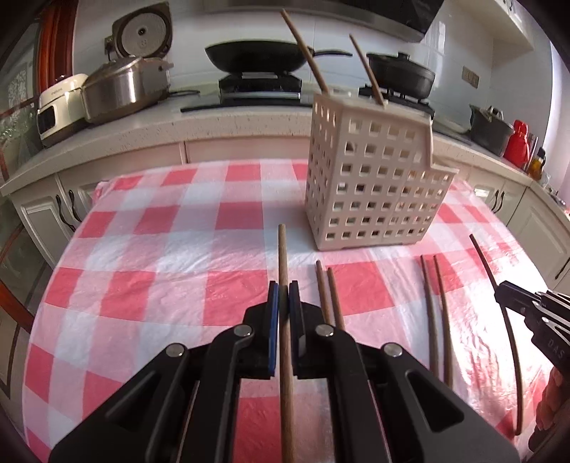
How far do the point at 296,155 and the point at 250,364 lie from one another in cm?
38.2

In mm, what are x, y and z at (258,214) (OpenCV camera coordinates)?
(-32, -24, 269)

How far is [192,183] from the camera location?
323 mm

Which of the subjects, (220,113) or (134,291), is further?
(220,113)

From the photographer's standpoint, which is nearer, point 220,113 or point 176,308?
point 176,308

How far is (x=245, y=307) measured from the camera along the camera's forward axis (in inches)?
6.87

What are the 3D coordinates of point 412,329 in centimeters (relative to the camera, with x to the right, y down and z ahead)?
(11.5, 8.5, 15.9)

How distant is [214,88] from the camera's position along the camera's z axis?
28.12 inches

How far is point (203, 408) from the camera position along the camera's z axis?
39 millimetres

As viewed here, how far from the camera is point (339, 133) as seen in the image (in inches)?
5.56

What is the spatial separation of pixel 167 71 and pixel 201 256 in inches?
28.78

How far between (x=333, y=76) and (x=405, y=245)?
0.87 m

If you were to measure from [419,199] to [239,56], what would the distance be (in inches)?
20.32

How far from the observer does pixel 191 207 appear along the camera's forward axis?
274 millimetres

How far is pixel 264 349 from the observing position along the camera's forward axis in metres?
0.07

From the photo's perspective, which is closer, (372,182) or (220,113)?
(372,182)

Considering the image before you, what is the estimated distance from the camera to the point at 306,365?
0.06m

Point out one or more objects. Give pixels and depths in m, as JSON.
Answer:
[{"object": "wok", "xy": [256, 57], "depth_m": 0.404}, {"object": "white perforated utensil basket", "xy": [370, 185], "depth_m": 0.175}, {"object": "light brown chopstick", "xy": [283, 249], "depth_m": 0.155}, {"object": "kitchen counter", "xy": [213, 121], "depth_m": 0.314}]
